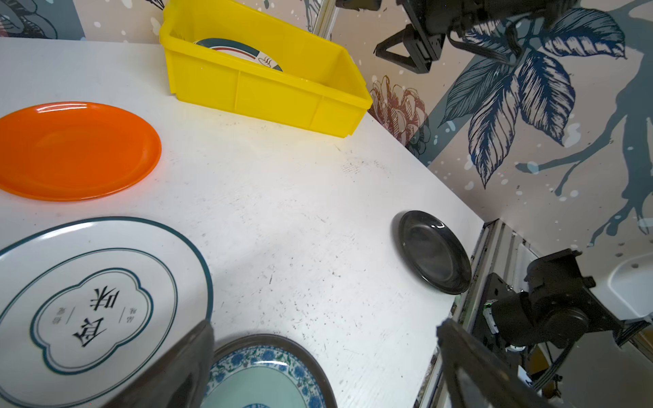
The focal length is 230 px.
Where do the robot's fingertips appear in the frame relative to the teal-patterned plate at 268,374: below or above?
The robot's fingertips appear above the teal-patterned plate at 268,374 in the frame.

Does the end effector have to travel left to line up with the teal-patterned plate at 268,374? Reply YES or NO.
YES

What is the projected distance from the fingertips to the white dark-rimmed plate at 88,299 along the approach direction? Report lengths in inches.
It's 3.2 inches.

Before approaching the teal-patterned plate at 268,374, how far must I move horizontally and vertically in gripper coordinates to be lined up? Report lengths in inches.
The in-plane displacement from the gripper axis to the teal-patterned plate at 268,374 amounts to 2.2 inches to the left and 6.2 inches down.

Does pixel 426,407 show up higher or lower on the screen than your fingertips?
In the photo, pixel 426,407 appears lower than the fingertips.

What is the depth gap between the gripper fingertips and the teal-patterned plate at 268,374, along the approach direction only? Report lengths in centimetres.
I'd say 6.5 centimetres.

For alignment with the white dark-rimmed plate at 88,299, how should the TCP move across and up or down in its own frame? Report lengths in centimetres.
Shift 21.1 centimetres to the left and 7.9 centimetres down.

